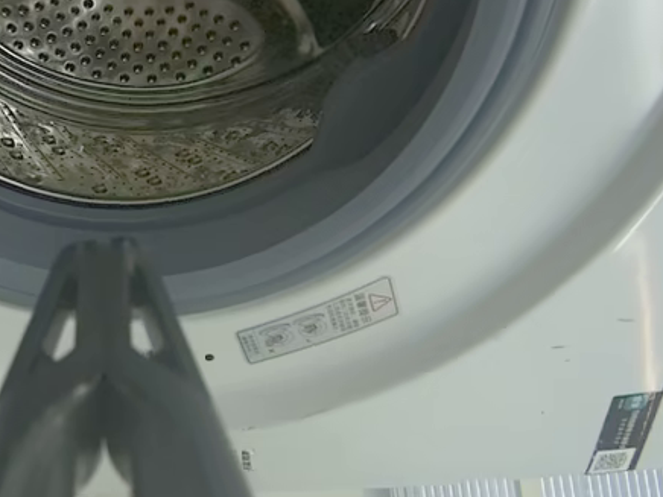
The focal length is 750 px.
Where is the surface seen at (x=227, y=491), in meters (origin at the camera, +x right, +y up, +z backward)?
(-0.009, -0.022, -0.069)

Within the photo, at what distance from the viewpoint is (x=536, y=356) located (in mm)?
399

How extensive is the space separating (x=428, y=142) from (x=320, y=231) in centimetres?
6.3

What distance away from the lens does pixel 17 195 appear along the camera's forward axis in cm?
38.8

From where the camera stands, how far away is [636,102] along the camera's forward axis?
0.337 metres

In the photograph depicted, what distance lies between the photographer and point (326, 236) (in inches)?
14.23

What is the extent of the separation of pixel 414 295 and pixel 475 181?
0.218 ft

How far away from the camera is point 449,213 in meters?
0.362

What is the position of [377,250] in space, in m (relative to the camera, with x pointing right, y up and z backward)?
(0.020, 0.000, -0.372)

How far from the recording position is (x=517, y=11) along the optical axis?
30.4 centimetres

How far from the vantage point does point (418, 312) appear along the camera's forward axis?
395 millimetres

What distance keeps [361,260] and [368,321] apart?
3.9cm

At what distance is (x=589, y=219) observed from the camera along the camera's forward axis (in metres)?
0.366

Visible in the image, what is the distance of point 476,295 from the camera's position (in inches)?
15.32

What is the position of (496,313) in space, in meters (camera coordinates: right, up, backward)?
(0.075, -0.030, -0.390)
